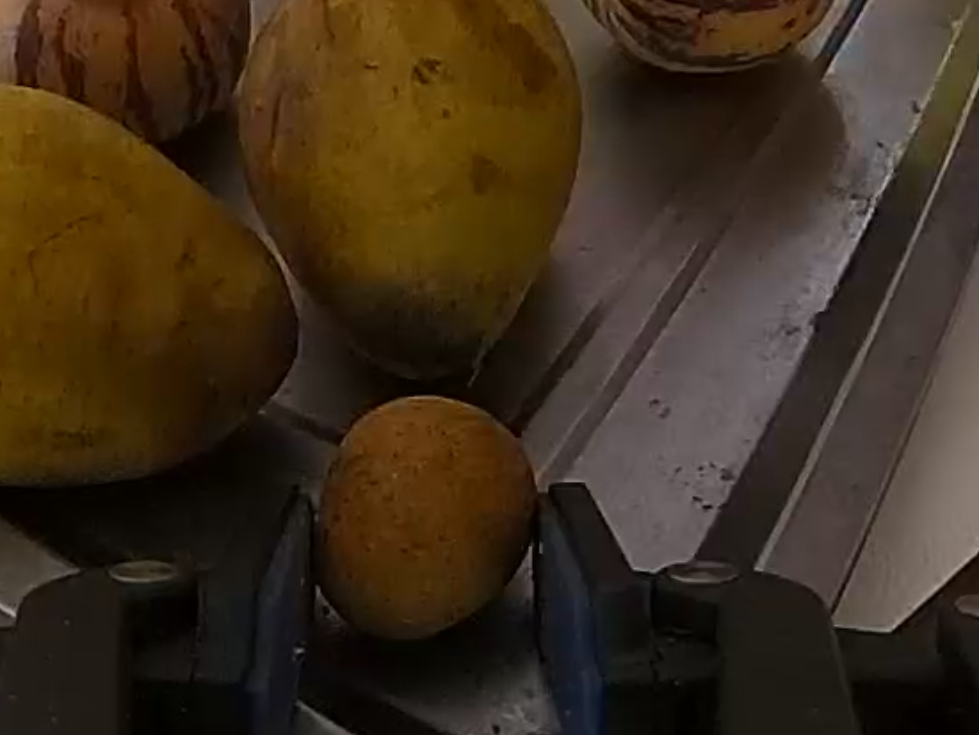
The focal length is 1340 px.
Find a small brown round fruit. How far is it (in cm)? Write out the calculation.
Pixel: (431, 486)
Opposite edges: (415, 640), (437, 397)
Span in the image = sqrt((437 - 415)**2 + (640 - 397)**2) = 244 px
True span ~ 2.6 cm
Distance from the camera = focal length * true span / span in the image = 1340 * 2.6 / 244 = 14.3 cm
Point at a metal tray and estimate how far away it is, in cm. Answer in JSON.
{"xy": [728, 335], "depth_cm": 20.0}
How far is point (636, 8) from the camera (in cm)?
23.1
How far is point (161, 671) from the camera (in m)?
0.093
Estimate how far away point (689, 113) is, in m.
0.243
